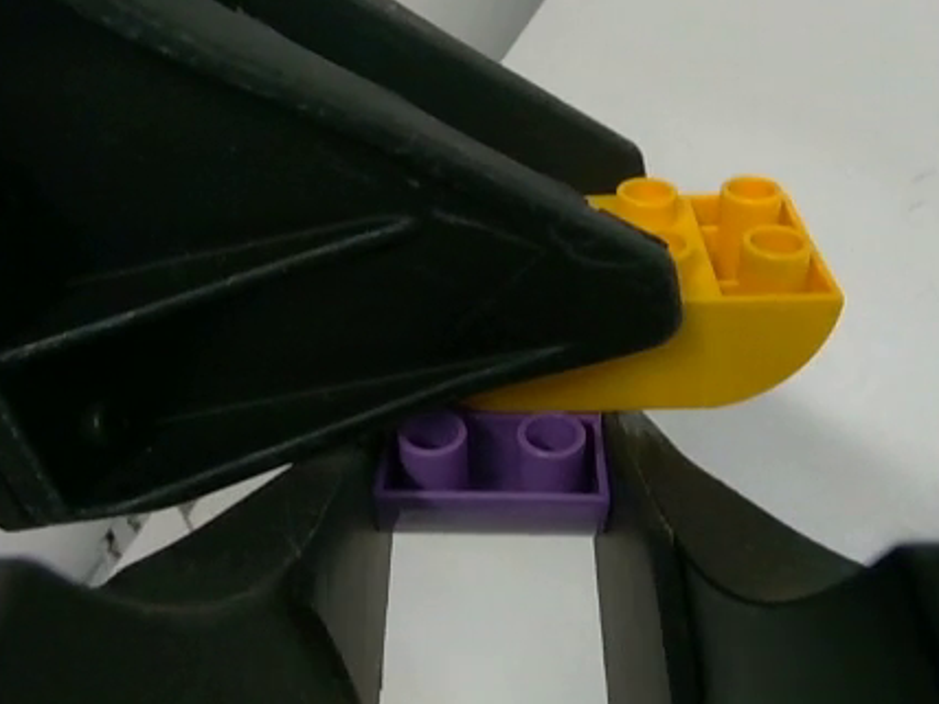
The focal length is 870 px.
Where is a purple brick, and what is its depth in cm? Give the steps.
Location: (457, 468)
Edges: (491, 526), (494, 412)
Span in pixels = √((494 - 491)² + (526 - 412)²) = 114 px
Physical span ≈ 1.6 cm
Depth = focal length · physical span / span in pixels = 870 · 1.6 / 114 = 12.2 cm
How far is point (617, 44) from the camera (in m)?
0.61
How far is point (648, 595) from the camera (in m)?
0.09
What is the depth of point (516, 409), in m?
0.12
